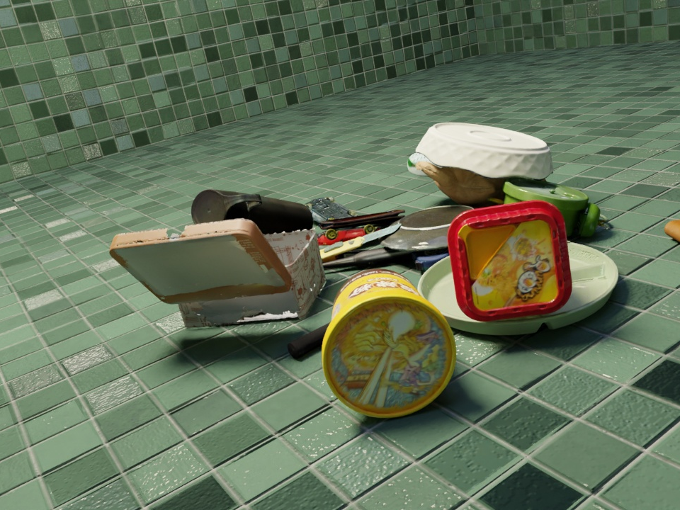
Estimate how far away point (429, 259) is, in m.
0.874
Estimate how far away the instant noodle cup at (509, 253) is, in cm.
69.0
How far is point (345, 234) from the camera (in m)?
1.006
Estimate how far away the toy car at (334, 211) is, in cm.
115.3
